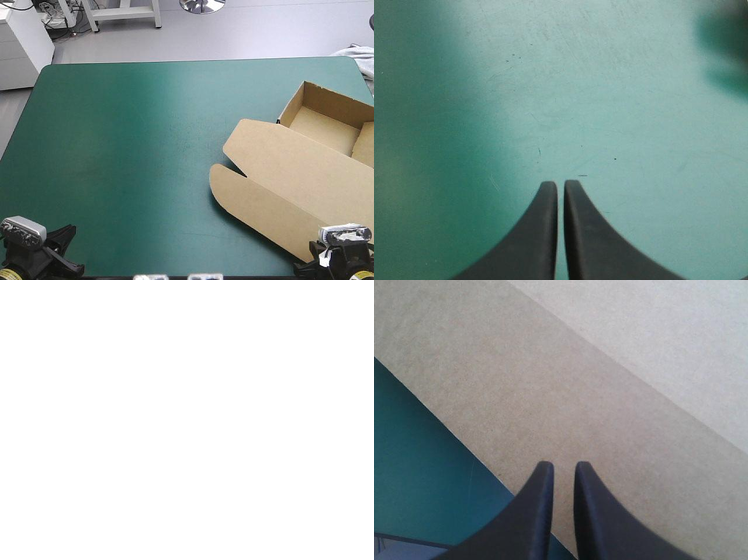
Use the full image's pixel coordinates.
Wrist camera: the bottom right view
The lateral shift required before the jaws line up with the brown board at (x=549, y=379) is 0.3 inches left.
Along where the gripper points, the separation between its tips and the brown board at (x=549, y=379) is 2.0 inches.
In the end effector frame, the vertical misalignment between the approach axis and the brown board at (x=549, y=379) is 1.2 inches up.
